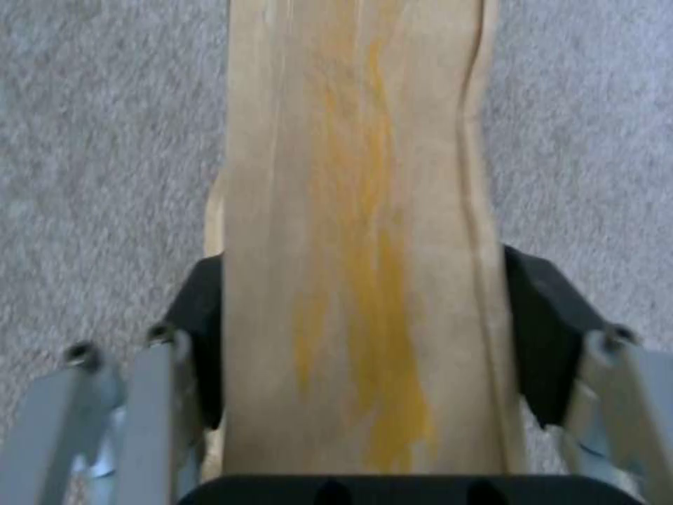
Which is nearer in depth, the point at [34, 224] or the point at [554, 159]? The point at [34, 224].
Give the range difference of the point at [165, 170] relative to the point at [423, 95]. 2.4 cm.
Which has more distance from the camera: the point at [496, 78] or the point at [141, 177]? The point at [496, 78].
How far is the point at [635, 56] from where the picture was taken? 19.7 cm.
